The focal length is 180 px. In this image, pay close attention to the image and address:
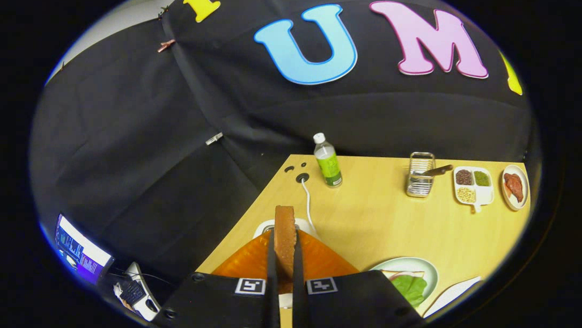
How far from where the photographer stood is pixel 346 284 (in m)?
0.061

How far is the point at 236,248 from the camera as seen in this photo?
47.9 centimetres

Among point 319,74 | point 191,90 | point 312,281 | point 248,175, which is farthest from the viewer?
point 248,175

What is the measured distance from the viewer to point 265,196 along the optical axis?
654mm

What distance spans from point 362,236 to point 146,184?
34.59 inches

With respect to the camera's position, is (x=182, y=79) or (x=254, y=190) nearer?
(x=182, y=79)

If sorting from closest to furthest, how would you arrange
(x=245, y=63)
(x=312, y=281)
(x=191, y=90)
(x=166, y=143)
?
(x=312, y=281) → (x=245, y=63) → (x=166, y=143) → (x=191, y=90)

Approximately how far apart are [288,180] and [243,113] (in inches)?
17.42

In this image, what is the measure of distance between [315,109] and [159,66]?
2.995 ft

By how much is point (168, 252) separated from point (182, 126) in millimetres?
752

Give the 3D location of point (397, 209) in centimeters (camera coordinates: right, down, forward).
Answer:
(29.1, 14.0, 40.1)

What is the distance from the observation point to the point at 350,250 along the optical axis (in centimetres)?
36.7

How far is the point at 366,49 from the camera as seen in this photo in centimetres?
37.6

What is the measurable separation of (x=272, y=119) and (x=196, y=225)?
720 millimetres

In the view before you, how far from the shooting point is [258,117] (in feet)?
2.588

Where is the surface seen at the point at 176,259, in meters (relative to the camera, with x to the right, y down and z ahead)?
(-0.593, 0.575, 0.640)

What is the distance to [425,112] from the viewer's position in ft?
1.374

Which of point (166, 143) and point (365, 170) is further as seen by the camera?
point (166, 143)

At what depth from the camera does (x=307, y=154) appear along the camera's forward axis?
2.694 ft

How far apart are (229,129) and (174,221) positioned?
62.4 cm

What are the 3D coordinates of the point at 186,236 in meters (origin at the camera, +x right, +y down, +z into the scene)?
(-0.533, 0.429, 0.719)

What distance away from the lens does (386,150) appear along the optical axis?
59.8cm

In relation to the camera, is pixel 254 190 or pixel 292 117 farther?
pixel 254 190
